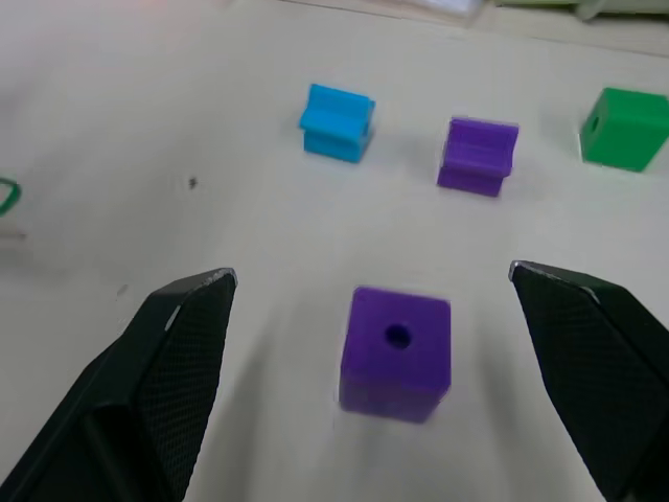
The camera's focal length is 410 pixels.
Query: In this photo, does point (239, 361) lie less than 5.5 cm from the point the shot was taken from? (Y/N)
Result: N
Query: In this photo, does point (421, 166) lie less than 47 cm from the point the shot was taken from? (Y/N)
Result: Y
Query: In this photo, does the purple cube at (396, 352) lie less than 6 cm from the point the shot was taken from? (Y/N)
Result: N
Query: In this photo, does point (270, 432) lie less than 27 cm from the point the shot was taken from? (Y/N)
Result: Y
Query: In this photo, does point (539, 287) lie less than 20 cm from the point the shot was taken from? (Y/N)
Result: Y
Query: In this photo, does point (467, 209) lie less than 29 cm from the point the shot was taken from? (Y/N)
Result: Y
